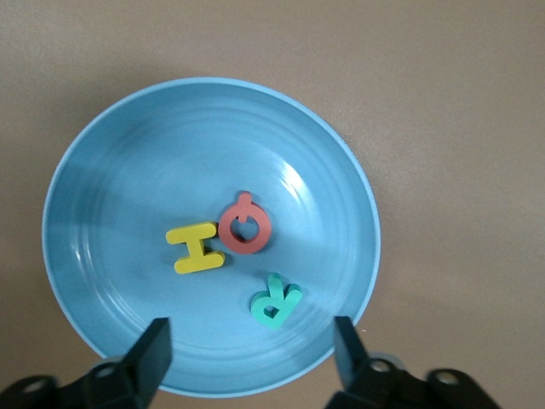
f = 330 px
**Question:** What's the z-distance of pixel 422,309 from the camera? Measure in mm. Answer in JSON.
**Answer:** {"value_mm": 235}

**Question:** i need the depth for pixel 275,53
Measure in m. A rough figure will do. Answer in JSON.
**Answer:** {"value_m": 0.20}

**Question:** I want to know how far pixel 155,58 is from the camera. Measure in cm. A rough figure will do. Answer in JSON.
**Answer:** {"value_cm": 19}

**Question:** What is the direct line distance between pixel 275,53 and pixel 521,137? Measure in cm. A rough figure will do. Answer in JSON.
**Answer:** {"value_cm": 17}

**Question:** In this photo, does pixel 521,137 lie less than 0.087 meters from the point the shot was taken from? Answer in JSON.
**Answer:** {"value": false}

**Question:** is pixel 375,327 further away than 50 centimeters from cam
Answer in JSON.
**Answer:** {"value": false}

